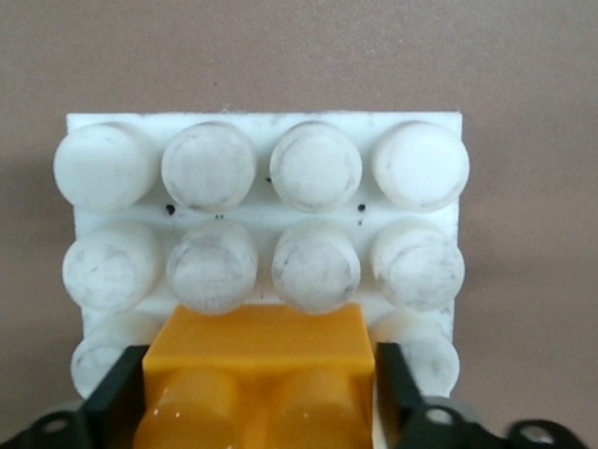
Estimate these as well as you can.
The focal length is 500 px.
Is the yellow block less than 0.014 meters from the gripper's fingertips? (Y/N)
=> N.
